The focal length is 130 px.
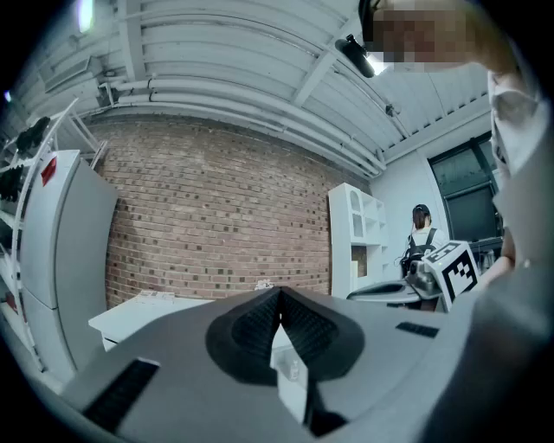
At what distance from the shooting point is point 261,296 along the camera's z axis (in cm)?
9.1

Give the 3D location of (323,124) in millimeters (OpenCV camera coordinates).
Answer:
(534, -1136, 1250)

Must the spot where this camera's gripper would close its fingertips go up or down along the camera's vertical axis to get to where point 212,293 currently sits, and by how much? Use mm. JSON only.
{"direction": "down", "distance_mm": 513}

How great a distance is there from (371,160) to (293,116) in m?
1.360

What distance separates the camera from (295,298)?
90mm

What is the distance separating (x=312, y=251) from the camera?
134.7 centimetres

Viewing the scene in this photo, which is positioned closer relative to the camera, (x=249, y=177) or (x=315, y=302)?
(x=315, y=302)

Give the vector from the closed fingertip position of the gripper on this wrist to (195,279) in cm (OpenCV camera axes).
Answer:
(-64.3, 38.8, 76.3)

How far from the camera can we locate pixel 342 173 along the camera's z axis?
190.0 cm

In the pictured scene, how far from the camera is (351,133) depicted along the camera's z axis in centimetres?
167.1

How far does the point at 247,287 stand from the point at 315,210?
1087 millimetres

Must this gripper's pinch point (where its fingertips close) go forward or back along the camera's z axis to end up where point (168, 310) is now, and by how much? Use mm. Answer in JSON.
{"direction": "forward", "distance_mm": 439}

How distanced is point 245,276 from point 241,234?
354 millimetres

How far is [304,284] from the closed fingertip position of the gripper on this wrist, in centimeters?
128.2

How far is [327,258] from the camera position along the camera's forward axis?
1.411 metres

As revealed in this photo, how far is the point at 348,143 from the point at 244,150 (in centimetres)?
133.0

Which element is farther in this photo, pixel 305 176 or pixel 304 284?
pixel 305 176

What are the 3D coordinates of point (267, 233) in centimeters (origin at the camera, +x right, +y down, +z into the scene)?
(-9.1, 9.9, 119.3)

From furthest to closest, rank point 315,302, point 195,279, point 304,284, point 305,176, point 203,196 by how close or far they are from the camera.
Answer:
1. point 305,176
2. point 304,284
3. point 203,196
4. point 195,279
5. point 315,302

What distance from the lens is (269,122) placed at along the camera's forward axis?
1293mm

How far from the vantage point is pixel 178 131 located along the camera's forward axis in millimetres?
1030

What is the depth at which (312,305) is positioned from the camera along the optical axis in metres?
0.074

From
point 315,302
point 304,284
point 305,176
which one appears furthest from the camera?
point 305,176

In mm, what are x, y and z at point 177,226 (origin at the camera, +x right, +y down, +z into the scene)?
(-795, 30, 902)

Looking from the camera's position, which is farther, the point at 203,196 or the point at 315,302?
the point at 203,196

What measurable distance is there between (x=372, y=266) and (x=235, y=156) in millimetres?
2164

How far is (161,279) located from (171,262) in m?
0.166
